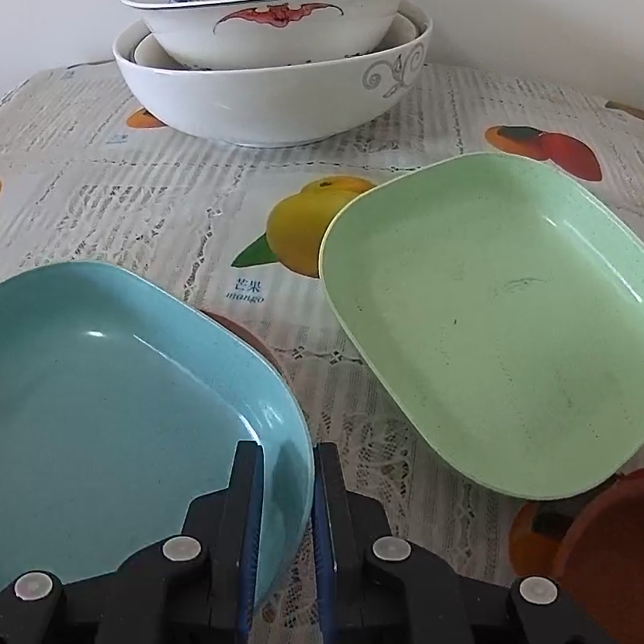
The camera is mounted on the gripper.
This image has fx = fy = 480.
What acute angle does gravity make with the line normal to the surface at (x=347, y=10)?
71 degrees

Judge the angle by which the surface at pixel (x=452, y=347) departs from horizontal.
0 degrees

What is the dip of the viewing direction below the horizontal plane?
54 degrees

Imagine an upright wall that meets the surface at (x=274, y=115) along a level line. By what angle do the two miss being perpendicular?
71 degrees

